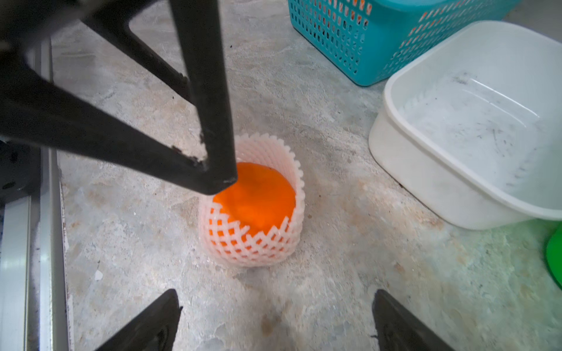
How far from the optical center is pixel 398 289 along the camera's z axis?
0.169 m

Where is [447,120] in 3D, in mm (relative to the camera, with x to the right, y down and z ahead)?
(222, -78, 251)

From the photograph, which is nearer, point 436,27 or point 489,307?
point 489,307

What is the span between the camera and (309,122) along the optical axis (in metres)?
0.256

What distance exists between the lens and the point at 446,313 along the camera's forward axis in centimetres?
16.2

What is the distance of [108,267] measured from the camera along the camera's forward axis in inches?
6.81

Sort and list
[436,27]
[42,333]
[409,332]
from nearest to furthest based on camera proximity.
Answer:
[409,332] → [42,333] → [436,27]

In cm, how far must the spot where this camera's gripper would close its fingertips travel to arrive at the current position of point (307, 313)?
8.4

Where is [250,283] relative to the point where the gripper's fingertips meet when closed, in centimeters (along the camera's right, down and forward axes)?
(-1.9, 2.7, 7.4)

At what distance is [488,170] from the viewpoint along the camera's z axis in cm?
21.9

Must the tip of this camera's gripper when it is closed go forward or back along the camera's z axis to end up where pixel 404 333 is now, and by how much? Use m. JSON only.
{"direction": "back", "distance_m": 0.025}

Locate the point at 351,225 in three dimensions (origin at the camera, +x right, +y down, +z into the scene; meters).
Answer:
(0.079, 0.037, 0.195)

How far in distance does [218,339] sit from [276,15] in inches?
18.45

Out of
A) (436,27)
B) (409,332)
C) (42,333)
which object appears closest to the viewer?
(409,332)

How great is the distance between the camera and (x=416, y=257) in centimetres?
18.2

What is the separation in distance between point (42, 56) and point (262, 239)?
17.66 inches

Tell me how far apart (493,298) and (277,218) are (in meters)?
0.202

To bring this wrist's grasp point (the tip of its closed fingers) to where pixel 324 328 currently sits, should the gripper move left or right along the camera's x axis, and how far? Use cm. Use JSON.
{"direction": "right", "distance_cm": 4.1}

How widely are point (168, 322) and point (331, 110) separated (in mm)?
265

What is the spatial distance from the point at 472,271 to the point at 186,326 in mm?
251

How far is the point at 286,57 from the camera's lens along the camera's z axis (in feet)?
1.036

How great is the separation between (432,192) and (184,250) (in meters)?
0.233

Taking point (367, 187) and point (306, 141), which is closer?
point (367, 187)

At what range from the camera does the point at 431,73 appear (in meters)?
0.239

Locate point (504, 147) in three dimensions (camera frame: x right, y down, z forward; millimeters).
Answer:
(272, -42, 231)

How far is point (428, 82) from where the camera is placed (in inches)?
10.12

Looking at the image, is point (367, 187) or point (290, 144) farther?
point (290, 144)
